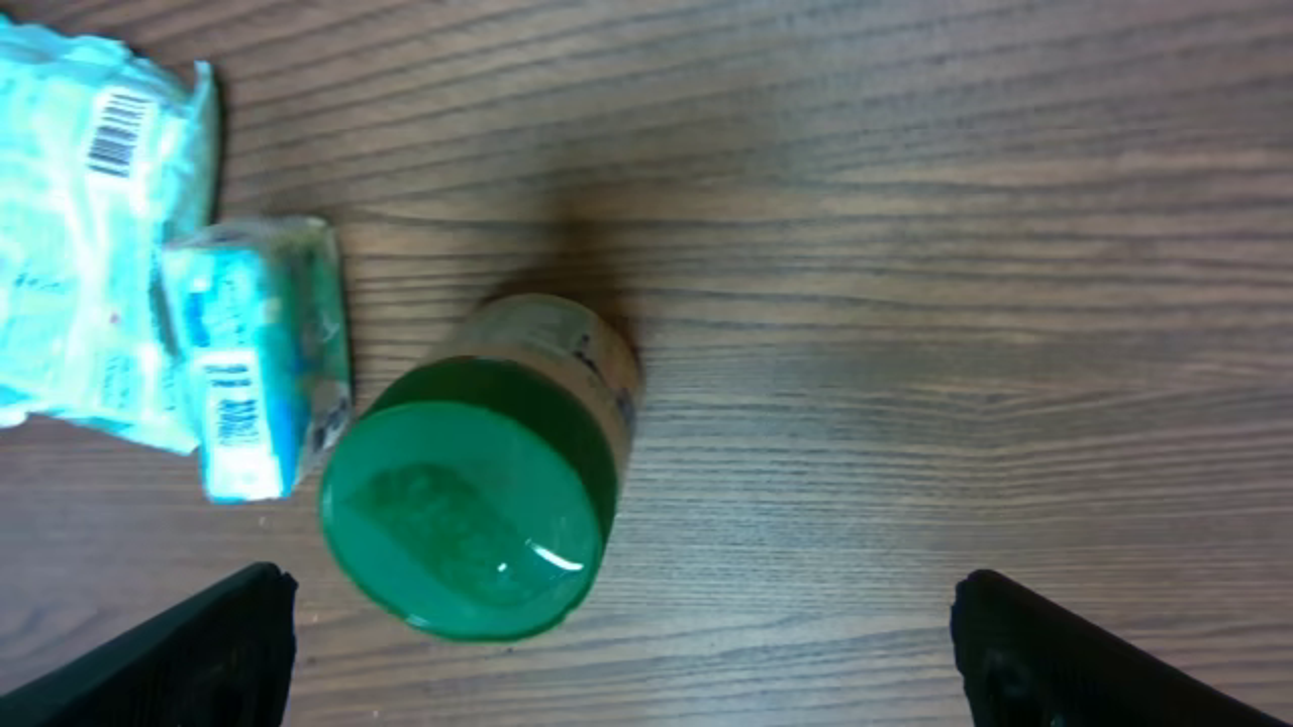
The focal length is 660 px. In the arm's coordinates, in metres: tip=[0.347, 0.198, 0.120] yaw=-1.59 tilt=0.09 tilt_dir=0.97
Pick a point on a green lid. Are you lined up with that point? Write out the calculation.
Green lid: pixel (465, 497)
Where the gripper would land: (671, 325)
Error right in the image ≈ -0.042 m
Error up in the image ≈ -0.013 m
Image right, in the arm's axes = (cos(yaw), sin(yaw)) = (cos(-1.59), sin(-1.59)) = (-0.019, -1.000)
Image up, in the arm's axes = (-sin(yaw), cos(yaw)) = (1.000, -0.019)
Move = error right × image right + error up × image up = -0.042 × (-0.019, -1.000) + (-0.013) × (1.000, -0.019) = (-0.012, 0.042) m
Goal = tip + move = (0.347, 0.198) + (-0.012, 0.042) = (0.335, 0.240) m
Length of the move = √((-0.012)² + 0.042²) = 0.044 m
Lined up (within 0.02 m)? 0.044 ≥ 0.02, so no
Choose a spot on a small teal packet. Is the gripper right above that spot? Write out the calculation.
Small teal packet: pixel (253, 271)
Where the gripper would land: (671, 325)
Error right in the image ≈ -0.108 m
Error up in the image ≈ 0.026 m
Image right, in the arm's axes = (cos(yaw), sin(yaw)) = (cos(-1.59), sin(-1.59)) = (-0.019, -1.000)
Image up, in the arm's axes = (-sin(yaw), cos(yaw)) = (1.000, -0.019)
Move = error right × image right + error up × image up = -0.108 × (-0.019, -1.000) + 0.026 × (1.000, -0.019) = (0.028, 0.108) m
Goal = tip + move = (0.347, 0.198) + (0.028, 0.108) = (0.375, 0.306) m
Length of the move = √(0.028² + 0.108²) = 0.112 m
Lined up (within 0.02 m)? 0.112 ≥ 0.02, so no
